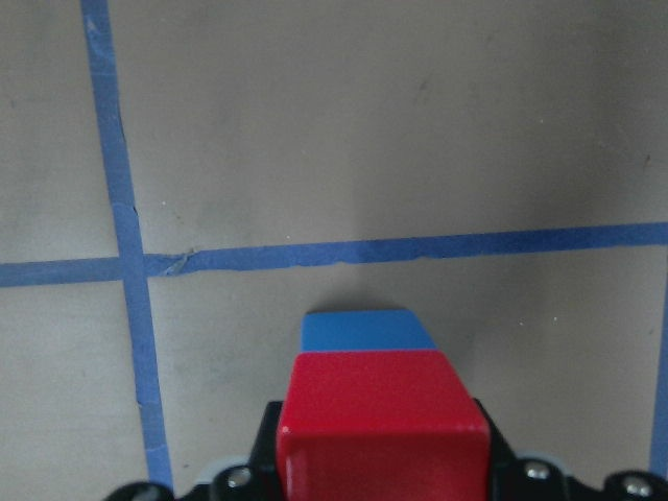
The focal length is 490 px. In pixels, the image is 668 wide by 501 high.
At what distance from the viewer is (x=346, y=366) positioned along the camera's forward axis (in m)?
0.148

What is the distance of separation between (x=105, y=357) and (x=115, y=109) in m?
0.105

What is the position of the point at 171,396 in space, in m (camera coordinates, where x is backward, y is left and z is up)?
(-0.216, 0.073, -0.065)

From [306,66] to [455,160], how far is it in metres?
0.072

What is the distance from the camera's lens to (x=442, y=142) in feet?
0.657

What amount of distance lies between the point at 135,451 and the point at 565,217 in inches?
8.58

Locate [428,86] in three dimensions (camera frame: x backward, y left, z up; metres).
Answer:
(-0.196, -0.037, 0.066)

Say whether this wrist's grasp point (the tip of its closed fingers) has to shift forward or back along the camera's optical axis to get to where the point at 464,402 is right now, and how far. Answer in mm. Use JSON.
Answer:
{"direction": "back", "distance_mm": 37}

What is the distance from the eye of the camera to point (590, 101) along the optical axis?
200 millimetres

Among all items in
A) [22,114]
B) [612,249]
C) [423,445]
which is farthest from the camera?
[612,249]

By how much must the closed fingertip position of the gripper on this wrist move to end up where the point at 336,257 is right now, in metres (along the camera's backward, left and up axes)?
(-0.047, 0.012, 0.055)

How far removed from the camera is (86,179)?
7.72 inches

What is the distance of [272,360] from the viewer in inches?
8.48

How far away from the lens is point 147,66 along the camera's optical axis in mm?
189

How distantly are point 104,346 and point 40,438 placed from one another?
55mm

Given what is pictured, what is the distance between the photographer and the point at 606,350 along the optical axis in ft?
0.730

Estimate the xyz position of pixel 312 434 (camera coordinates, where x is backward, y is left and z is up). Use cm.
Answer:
(-11.2, 0.5, -4.3)

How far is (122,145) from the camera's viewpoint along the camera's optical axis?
194 millimetres

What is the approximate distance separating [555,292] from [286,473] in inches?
6.07

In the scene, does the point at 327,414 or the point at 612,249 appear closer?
the point at 327,414

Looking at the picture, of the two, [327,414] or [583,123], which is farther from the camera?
[583,123]

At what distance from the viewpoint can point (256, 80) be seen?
0.192m

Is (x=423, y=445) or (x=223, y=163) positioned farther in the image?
(x=223, y=163)

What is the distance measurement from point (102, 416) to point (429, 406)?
163mm

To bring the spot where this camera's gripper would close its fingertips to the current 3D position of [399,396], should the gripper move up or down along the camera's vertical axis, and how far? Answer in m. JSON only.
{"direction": "up", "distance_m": 0.019}

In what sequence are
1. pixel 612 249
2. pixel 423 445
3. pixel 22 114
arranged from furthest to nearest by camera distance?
pixel 612 249 → pixel 22 114 → pixel 423 445

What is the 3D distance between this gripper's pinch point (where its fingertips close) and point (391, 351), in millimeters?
25
